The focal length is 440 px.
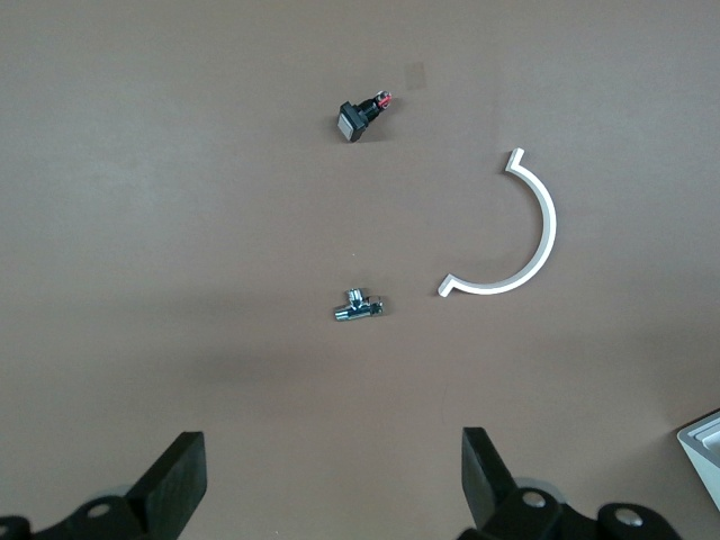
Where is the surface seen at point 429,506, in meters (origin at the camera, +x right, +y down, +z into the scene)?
(0.090, 0.319, 0.595)

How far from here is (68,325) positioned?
580 millimetres

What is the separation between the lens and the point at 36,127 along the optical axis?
540 mm

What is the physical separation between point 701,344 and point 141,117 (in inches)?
29.63

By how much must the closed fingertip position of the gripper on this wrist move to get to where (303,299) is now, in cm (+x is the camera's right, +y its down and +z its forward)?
(-6.7, -3.0, 39.5)

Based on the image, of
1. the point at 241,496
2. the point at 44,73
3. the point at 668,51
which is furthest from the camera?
the point at 241,496

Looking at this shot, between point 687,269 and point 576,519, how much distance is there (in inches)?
21.70

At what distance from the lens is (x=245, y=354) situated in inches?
22.59

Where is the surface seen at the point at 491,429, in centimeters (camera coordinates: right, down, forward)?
(16.8, 20.4, 57.3)

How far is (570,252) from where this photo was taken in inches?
20.97

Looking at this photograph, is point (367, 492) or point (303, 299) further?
point (367, 492)

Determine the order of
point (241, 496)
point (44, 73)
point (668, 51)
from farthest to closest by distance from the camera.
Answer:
point (241, 496)
point (44, 73)
point (668, 51)

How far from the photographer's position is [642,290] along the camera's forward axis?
0.536 m

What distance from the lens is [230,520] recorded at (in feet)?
2.011

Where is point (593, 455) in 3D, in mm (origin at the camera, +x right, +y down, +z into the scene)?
(304, 239, 572)

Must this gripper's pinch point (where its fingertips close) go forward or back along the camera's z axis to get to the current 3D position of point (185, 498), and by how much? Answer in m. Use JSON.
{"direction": "back", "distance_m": 0.030}

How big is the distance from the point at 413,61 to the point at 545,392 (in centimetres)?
44.2

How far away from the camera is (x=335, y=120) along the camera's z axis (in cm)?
52.2

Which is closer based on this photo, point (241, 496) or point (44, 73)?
point (44, 73)

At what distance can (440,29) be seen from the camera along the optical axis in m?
0.500

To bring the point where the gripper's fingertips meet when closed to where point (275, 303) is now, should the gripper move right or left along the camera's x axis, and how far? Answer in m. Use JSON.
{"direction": "left", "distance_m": 0.103}

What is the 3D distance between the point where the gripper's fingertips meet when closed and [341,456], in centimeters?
46.4

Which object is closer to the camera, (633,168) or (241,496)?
(633,168)

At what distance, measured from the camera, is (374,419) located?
0.579m

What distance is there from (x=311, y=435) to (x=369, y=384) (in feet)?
0.359

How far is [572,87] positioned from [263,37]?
36.6 cm

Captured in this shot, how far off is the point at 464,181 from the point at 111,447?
596 mm
